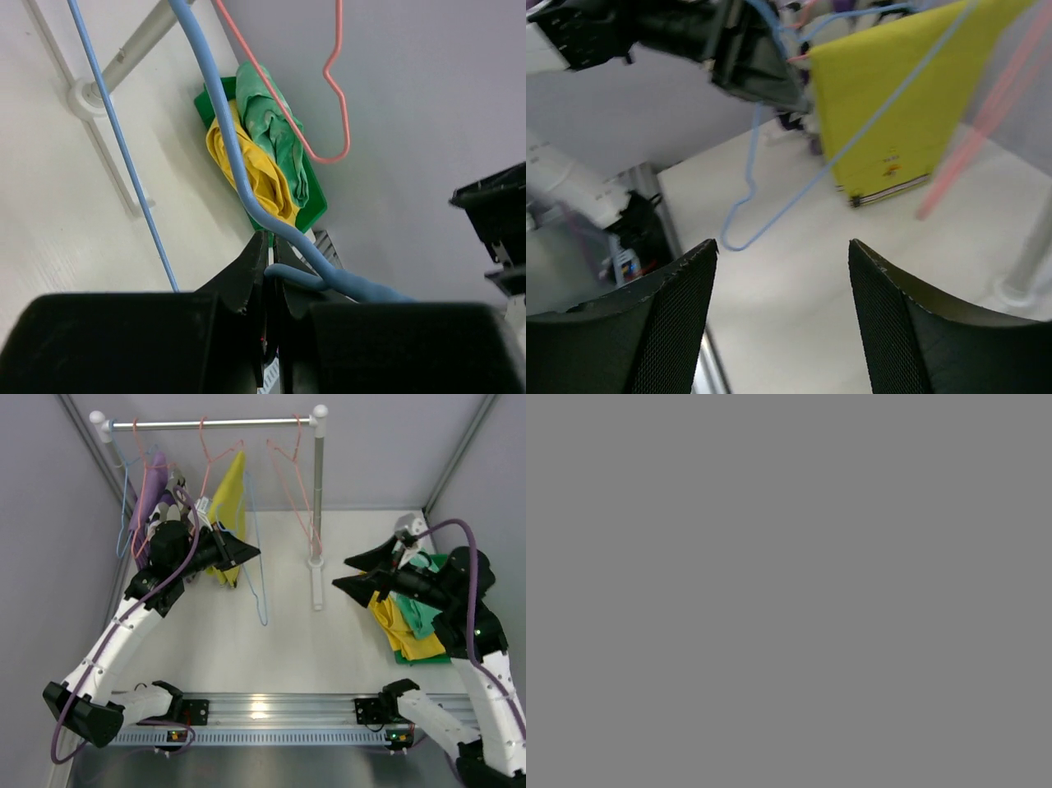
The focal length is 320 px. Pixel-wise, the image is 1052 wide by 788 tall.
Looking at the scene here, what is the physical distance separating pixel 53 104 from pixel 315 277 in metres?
0.48

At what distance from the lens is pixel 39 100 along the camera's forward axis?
421 mm

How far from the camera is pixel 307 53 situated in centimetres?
76.0

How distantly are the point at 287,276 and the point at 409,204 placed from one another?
0.75 metres

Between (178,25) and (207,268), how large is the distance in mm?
503

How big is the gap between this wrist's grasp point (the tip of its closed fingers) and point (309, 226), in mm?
604

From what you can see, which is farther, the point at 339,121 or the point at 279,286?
the point at 339,121

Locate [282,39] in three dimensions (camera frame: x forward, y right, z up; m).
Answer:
(0.777, 0.037, 0.386)

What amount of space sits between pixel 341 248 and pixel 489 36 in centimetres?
58.0

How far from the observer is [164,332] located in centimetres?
3.2

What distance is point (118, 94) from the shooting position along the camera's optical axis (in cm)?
51.6

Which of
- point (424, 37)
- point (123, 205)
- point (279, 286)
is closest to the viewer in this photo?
point (279, 286)

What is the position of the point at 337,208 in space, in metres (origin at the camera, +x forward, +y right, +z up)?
(0.867, 0.189, -0.031)

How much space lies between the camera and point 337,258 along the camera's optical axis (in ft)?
3.01

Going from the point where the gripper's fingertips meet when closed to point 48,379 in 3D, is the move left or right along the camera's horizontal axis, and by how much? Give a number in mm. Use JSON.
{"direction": "left", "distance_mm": 21}

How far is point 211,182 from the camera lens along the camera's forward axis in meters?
0.62

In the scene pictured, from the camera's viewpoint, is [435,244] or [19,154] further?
[435,244]

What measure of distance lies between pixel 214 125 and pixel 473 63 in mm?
509

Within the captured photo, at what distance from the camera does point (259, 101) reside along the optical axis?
530 millimetres

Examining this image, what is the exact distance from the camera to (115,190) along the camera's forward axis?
0.47 meters

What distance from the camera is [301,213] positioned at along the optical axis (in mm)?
804

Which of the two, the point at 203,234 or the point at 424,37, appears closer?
the point at 203,234

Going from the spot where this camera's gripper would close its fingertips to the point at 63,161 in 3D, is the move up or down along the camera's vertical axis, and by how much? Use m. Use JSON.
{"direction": "up", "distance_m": 0.067}

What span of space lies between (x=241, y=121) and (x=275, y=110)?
2.82 inches

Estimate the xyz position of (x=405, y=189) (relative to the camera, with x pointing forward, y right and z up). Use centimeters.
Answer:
(75.6, 32.7, 2.0)

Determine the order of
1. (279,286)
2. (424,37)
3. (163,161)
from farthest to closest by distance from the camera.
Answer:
(424,37) > (163,161) > (279,286)

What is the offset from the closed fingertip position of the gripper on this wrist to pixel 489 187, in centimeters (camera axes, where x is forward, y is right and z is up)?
(12.7, 19.2, 2.8)
